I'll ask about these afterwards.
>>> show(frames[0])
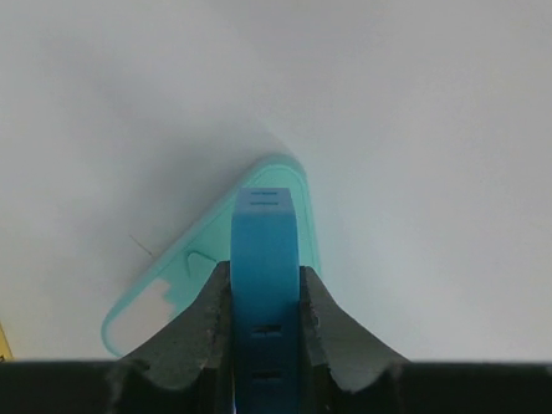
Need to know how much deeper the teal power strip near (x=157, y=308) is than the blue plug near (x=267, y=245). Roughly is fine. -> Subtracting the depth of the blue plug near (x=267, y=245) from that of the teal power strip near (x=157, y=308) gives 17 cm.
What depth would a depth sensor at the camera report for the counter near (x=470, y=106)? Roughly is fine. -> The counter near (x=470, y=106) has a depth from the camera of 23 cm.
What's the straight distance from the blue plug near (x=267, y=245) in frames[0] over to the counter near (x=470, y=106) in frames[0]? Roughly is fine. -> The segment joining the blue plug near (x=267, y=245) in frames[0] and the counter near (x=470, y=106) in frames[0] has a length of 16 cm.
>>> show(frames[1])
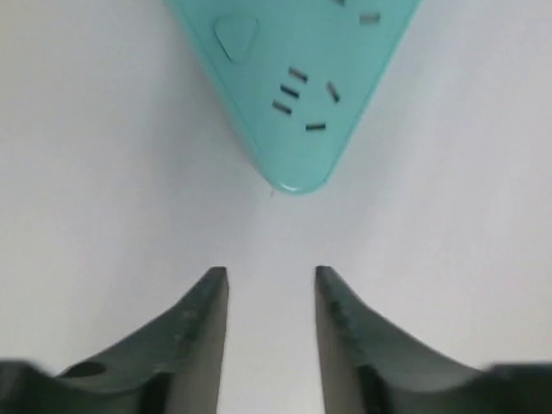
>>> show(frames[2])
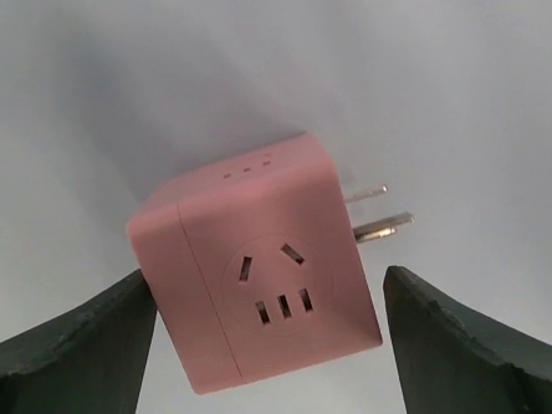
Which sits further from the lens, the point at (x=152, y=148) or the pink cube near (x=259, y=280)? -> In this photo, of the pink cube near (x=259, y=280) and the point at (x=152, y=148), the more distant one is the point at (x=152, y=148).
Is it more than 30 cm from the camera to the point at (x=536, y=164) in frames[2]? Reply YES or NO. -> NO
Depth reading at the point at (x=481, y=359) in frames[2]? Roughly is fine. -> From where the picture was taken, the point at (x=481, y=359) in frames[2] is about 8 cm away.
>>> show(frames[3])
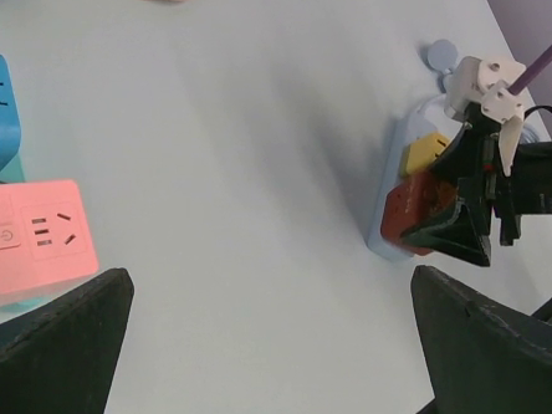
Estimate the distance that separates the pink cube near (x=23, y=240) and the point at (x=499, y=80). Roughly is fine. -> Measured in 3D, the distance from the pink cube near (x=23, y=240) to the point at (x=499, y=80) is 32 cm.
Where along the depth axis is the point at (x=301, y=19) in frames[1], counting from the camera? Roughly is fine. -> The point at (x=301, y=19) in frames[1] has a depth from the camera of 19 cm.
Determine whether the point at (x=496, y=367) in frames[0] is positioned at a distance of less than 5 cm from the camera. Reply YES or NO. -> YES
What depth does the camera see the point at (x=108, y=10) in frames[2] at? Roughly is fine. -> The camera sees the point at (x=108, y=10) in frames[2] at a depth of 16 cm.
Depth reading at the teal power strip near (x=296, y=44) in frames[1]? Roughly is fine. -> The depth of the teal power strip near (x=296, y=44) in frames[1] is 19 cm.
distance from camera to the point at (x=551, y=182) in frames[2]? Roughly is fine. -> The range from the camera to the point at (x=551, y=182) in frames[2] is 18 cm.
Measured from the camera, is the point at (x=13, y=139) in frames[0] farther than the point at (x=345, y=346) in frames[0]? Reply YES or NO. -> YES
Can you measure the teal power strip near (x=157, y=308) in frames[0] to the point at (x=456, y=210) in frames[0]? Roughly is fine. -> As the crow flies, the teal power strip near (x=157, y=308) in frames[0] to the point at (x=456, y=210) in frames[0] is 18 cm.
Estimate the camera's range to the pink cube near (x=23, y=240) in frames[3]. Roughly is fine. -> The pink cube near (x=23, y=240) in frames[3] appears at a camera distance of 26 cm.
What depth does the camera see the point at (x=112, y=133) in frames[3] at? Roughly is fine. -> The camera's distance to the point at (x=112, y=133) in frames[3] comes out to 40 cm.
